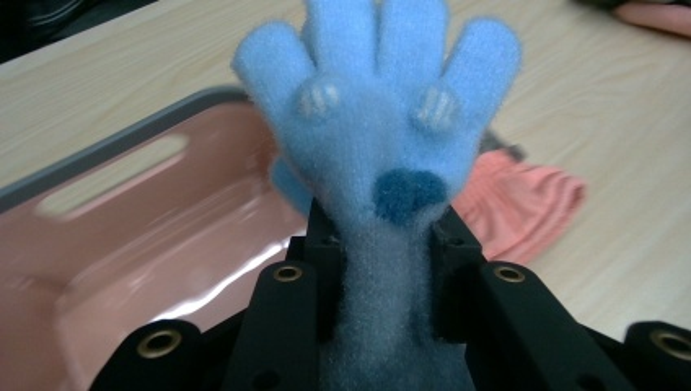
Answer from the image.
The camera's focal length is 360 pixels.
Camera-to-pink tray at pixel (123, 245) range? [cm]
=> 24.7
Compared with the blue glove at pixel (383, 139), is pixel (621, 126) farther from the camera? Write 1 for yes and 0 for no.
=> 1
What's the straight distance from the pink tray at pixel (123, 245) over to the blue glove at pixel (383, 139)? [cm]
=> 23.3
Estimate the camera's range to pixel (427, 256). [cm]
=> 8.6
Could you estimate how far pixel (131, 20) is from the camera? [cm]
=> 35.5
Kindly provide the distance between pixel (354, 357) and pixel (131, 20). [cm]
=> 41.3
